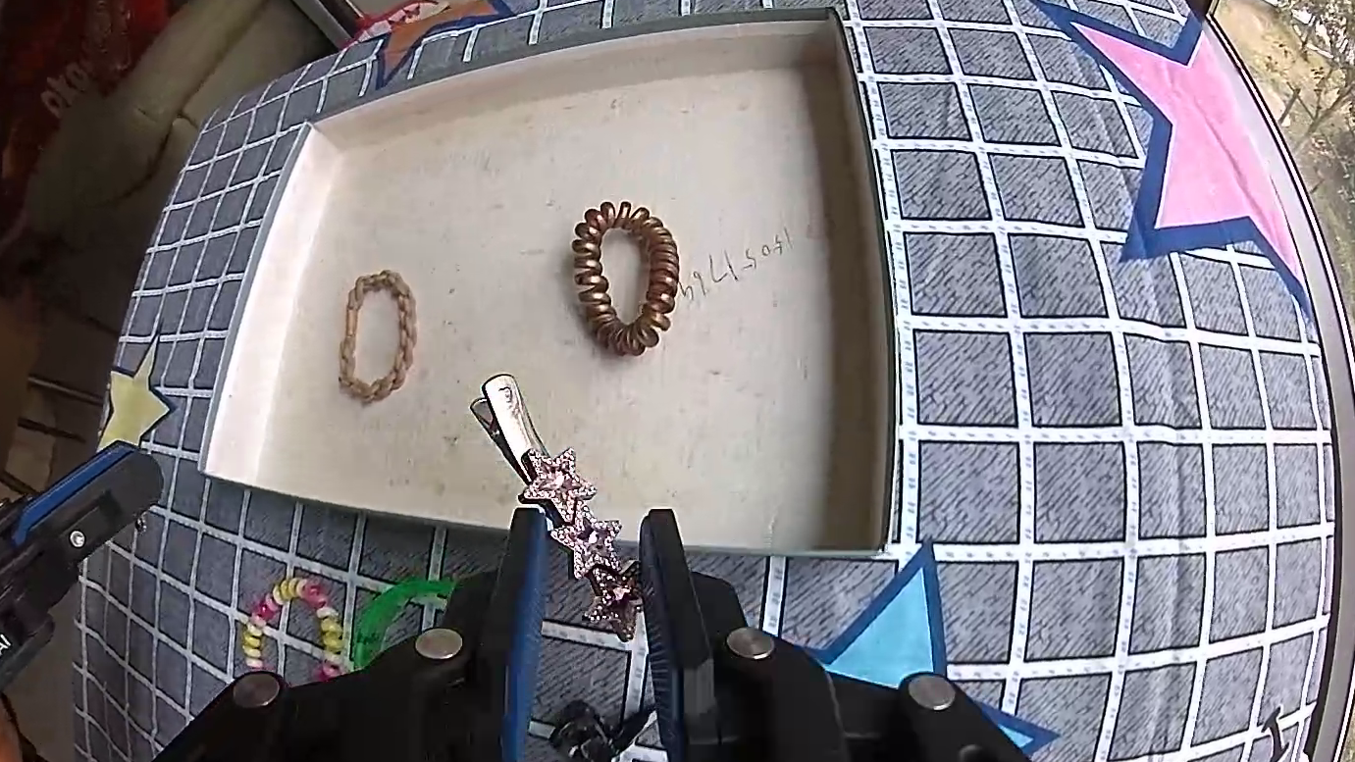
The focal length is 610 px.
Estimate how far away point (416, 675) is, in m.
0.07
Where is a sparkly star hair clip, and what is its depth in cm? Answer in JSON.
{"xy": [553, 485], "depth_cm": 12.9}
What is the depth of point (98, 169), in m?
0.90
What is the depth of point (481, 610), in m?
0.08
